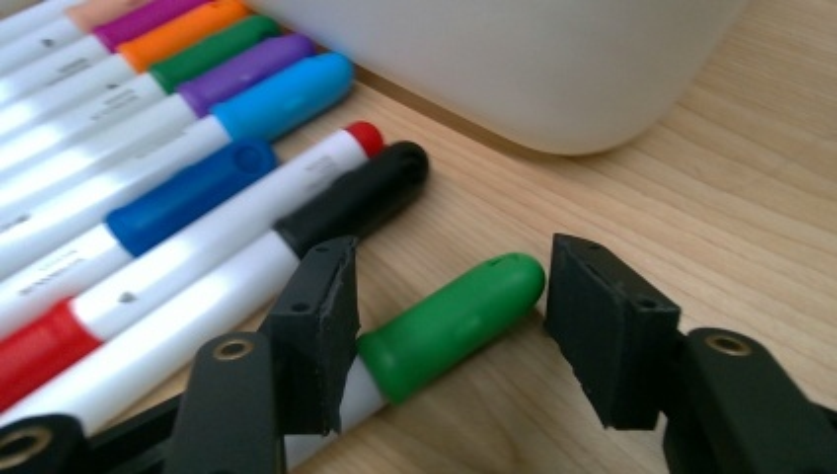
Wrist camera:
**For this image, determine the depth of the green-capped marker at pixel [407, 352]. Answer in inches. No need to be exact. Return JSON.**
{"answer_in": 4}

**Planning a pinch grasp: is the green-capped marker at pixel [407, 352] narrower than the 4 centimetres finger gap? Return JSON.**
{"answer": true}

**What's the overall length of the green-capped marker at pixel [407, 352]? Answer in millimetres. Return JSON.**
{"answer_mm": 43}

